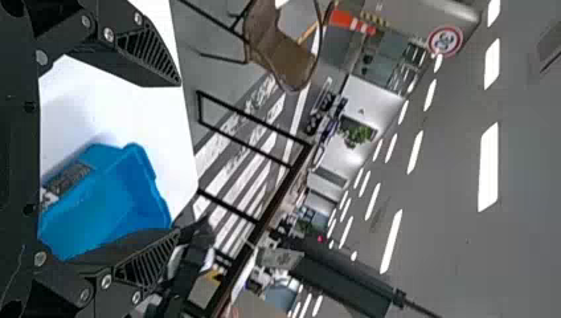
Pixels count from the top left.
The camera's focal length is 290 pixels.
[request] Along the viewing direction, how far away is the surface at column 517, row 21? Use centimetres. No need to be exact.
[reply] 442 centimetres.
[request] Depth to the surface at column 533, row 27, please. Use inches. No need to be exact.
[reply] 151 inches.
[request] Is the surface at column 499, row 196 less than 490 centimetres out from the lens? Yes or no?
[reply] Yes.
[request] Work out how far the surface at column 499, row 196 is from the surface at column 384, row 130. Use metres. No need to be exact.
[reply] 7.24 metres.
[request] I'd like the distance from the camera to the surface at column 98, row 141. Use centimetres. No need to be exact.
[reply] 46 centimetres.
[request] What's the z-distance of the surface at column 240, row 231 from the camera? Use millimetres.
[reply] 5606 millimetres.
